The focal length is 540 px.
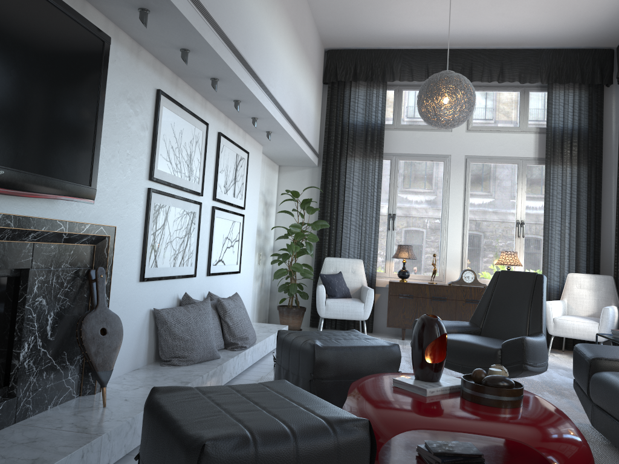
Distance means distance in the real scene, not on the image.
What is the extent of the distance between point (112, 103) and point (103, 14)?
1.33 feet

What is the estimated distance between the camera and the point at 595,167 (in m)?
5.84

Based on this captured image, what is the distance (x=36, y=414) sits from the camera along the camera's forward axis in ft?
6.89

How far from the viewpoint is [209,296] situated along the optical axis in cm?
393

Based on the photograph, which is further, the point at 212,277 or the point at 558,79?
the point at 558,79

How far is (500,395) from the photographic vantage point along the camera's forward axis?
6.78ft

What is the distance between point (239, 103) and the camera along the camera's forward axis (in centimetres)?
377

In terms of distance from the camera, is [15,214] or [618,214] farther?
[618,214]

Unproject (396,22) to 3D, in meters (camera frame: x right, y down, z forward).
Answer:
(0.91, -1.96, 5.58)

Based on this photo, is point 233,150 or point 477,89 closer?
point 233,150

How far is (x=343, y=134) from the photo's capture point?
6.32 m

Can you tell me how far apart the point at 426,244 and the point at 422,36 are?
7.64ft

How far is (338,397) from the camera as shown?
9.37 feet

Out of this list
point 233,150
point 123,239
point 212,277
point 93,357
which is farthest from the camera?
point 233,150

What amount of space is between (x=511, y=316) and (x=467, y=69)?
3.33m

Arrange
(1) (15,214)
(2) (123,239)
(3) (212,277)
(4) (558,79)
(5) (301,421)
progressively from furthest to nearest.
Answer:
(4) (558,79) > (3) (212,277) > (2) (123,239) > (1) (15,214) > (5) (301,421)

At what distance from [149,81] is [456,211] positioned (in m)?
4.13

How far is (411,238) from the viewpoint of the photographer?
20.3 feet

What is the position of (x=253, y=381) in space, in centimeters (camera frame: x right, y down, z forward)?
(-36, 111, 348)

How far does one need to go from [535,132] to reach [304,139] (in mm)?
2669

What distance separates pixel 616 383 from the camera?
2477 mm

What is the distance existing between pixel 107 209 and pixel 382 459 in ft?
5.54

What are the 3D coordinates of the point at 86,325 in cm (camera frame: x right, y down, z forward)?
(-94, 49, 226)
